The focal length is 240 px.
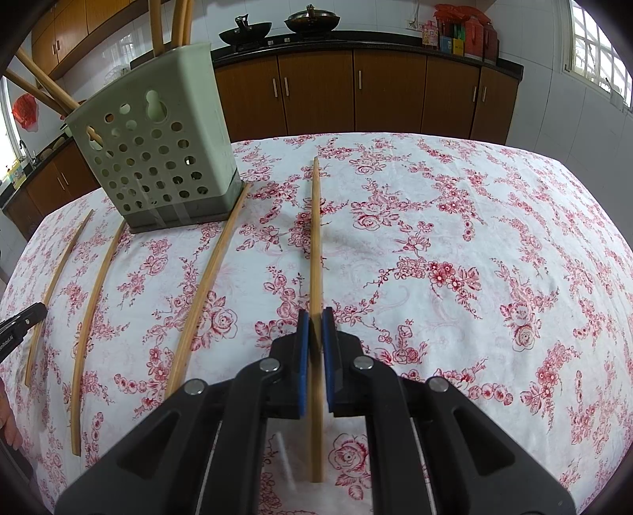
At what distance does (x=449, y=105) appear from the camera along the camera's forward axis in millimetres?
1084

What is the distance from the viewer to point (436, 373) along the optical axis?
0.346ft

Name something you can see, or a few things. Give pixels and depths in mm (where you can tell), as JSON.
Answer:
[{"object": "green holder", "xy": [158, 158], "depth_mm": 144}, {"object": "counter", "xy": [395, 44]}]

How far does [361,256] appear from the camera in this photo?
16.0 centimetres

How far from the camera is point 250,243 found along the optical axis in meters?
0.176

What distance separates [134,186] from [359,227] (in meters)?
0.195

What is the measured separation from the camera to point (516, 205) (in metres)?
0.190

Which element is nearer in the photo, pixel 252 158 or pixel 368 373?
pixel 368 373

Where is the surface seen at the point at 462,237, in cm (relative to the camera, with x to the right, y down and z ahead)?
(11.5, -1.7, 16.5)

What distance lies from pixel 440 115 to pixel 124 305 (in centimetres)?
162.4

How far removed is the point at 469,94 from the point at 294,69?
1.047 metres

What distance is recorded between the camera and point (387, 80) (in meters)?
1.004

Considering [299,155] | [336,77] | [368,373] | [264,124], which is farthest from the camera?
[264,124]

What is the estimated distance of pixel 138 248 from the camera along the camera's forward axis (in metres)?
0.183

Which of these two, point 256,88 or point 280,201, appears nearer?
point 280,201

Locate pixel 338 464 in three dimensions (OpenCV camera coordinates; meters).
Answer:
(0.011, 0.095, 0.082)

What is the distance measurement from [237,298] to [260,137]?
1337 mm

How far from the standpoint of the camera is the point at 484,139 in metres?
1.237
